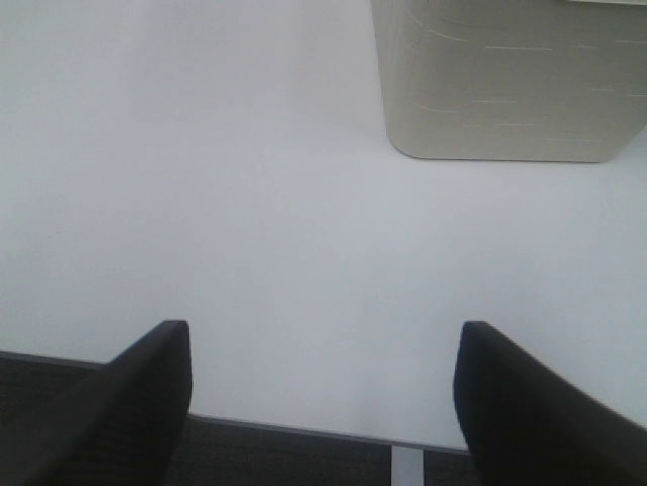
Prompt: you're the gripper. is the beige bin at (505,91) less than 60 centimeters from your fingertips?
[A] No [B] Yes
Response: [B] Yes

